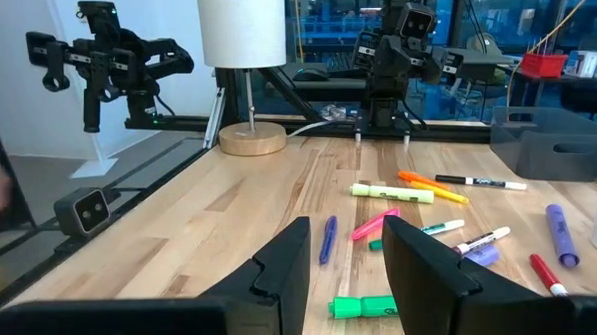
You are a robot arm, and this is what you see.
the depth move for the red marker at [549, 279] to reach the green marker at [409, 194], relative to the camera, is farther
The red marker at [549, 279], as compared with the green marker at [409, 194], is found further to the right in the image.
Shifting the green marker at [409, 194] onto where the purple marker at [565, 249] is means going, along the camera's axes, 14 cm to the right, 5 cm down and 12 cm back.
